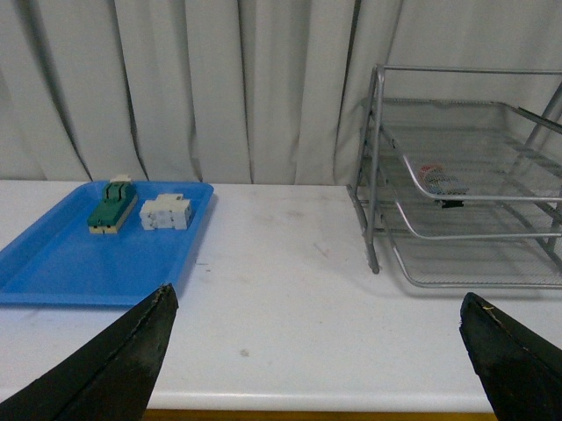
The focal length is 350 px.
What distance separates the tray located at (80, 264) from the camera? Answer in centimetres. 52.2 cm
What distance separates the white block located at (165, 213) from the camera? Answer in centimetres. 58.0 cm
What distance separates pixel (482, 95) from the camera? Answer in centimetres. 63.2 cm
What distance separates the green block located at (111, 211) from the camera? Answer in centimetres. 58.5 cm
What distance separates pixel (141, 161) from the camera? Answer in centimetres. 72.0 cm
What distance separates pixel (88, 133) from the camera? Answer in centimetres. 67.4 cm
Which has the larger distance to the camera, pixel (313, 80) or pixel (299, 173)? Pixel (299, 173)
